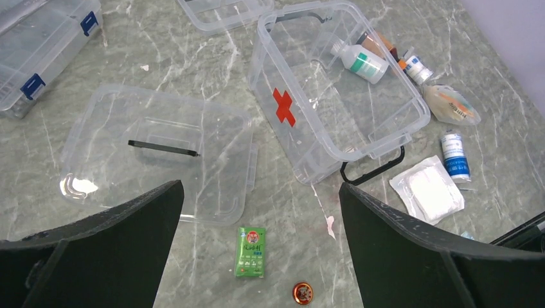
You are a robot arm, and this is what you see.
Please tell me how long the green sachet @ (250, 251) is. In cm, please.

The length of the green sachet @ (250, 251) is about 5.8 cm.

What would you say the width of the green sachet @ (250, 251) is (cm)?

In reality, the green sachet @ (250, 251) is 3.4 cm wide.

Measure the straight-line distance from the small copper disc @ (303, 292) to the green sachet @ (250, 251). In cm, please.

A straight line from the small copper disc @ (303, 292) to the green sachet @ (250, 251) would be 8.7 cm long.

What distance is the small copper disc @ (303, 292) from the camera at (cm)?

The camera sees the small copper disc @ (303, 292) at a depth of 34.9 cm.

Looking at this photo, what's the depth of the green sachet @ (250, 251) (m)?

In camera coordinates, the green sachet @ (250, 251) has a depth of 0.338 m.

